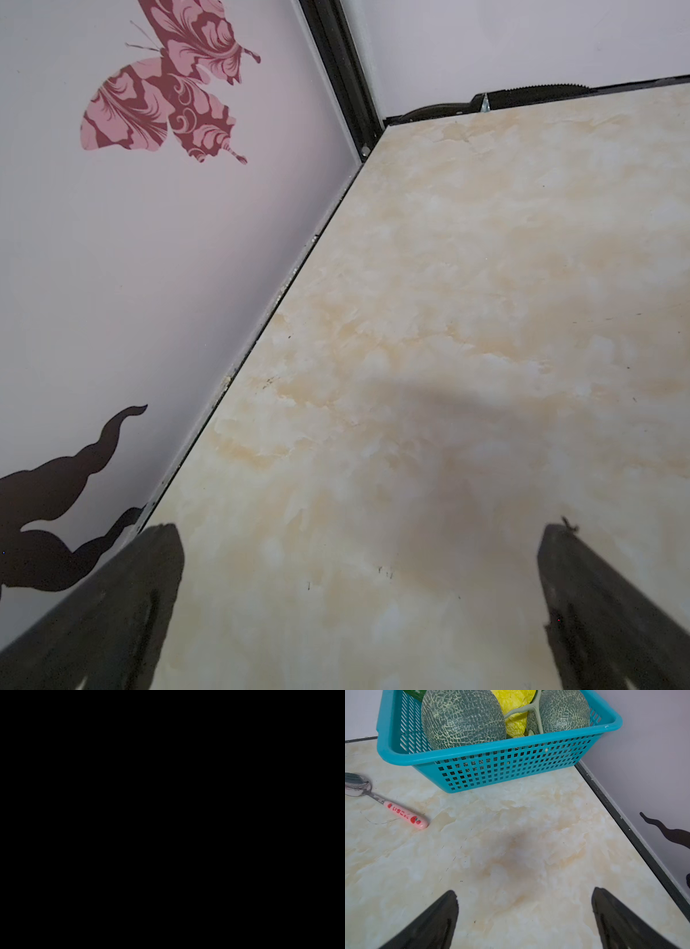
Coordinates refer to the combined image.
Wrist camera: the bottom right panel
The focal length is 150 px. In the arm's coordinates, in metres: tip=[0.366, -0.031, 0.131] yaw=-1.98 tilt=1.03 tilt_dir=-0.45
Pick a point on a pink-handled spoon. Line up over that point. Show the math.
Pink-handled spoon: pixel (380, 800)
Spot straight below the gripper: (520, 906)
Gap right in the image ≈ -0.243 m
Gap up in the image ≈ 0.143 m
Image right, in the arm's axes = (cos(yaw), sin(yaw)) = (cos(-1.98), sin(-1.98)) = (-0.398, -0.917)
Image up, in the arm's axes = (-sin(yaw), cos(yaw)) = (0.917, -0.398)
Move = gap right · image right + gap up · image up = -0.243 · (-0.398, -0.917) + 0.143 · (0.917, -0.398) = (0.228, 0.166) m
Goal = tip + move = (0.366, -0.031) + (0.228, 0.166) = (0.594, 0.135) m
Length of the move = √(0.228² + 0.166²) = 0.282 m
Lined up already (within 0.02 m)? 0.282 ≥ 0.02, so no
